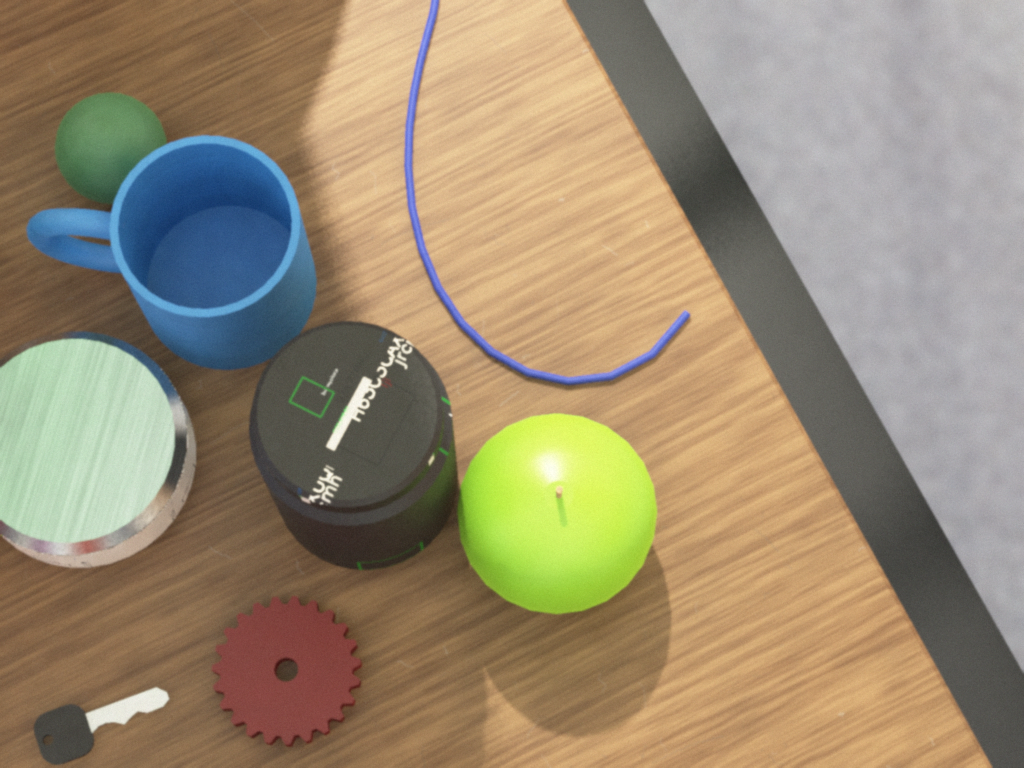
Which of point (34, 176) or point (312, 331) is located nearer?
point (312, 331)

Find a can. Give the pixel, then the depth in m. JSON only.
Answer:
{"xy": [89, 449], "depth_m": 0.876}

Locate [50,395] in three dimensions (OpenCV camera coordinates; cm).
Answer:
(-17.1, 0.4, 88.1)

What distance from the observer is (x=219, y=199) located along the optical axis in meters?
0.923

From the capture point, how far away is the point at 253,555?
902 millimetres

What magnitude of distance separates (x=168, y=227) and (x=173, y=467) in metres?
0.104

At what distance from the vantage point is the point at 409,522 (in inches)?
32.79

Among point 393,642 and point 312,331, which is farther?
point 393,642

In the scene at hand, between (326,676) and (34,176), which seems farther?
(34,176)

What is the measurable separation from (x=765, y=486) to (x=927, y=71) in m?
0.481

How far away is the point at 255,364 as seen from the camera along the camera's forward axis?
919 mm

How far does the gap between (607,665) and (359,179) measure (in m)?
0.214

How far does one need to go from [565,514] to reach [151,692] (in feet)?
0.573

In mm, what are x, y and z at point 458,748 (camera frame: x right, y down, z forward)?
(-20, 135, 884)

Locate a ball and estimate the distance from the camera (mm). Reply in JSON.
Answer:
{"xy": [105, 143], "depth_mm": 897}

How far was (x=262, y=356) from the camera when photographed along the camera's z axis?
913 millimetres

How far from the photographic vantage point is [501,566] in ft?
2.780

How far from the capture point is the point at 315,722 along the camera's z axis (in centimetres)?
87.8

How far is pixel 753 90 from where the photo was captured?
167.1 centimetres
